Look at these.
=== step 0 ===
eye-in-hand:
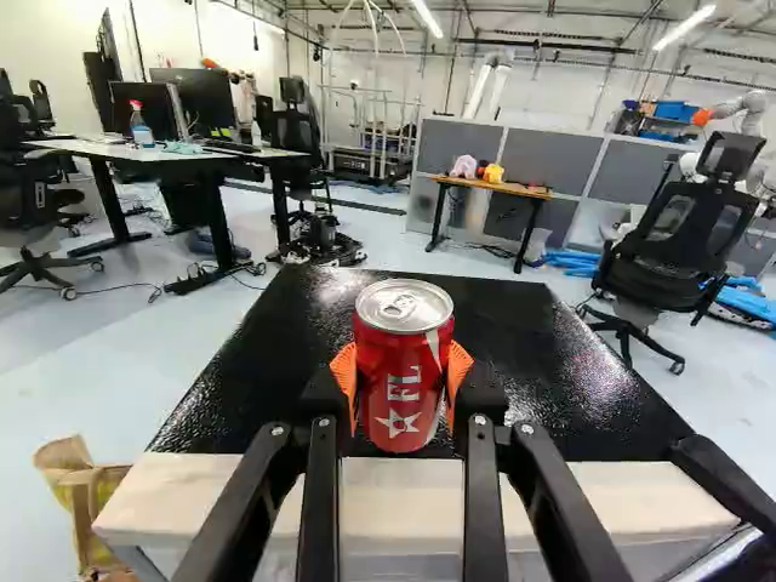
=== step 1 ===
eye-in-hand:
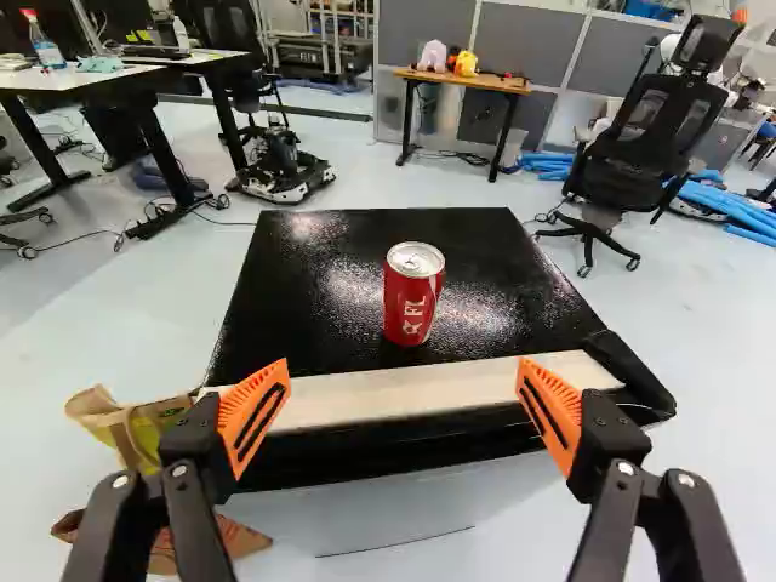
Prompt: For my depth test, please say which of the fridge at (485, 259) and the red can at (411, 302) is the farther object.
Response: the fridge

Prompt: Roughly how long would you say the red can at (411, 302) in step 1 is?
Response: about 12cm

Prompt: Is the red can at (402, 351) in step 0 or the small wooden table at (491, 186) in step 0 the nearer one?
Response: the red can

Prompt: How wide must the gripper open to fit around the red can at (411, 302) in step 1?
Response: about 6cm

